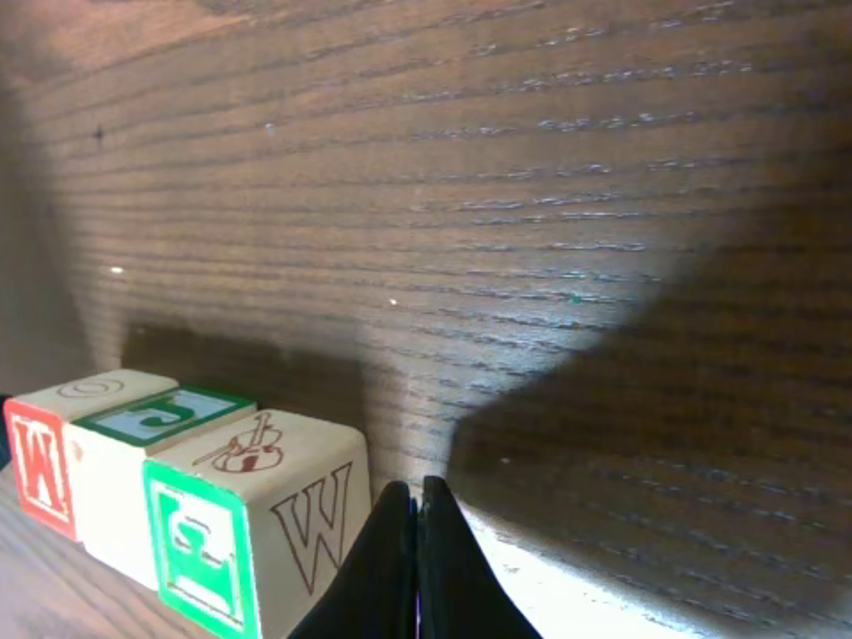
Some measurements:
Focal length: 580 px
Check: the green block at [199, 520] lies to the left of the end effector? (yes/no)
yes

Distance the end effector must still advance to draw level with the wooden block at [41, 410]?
I'd say 3.3 cm.

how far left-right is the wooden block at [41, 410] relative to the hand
Best guess: 7.9 cm to the left.

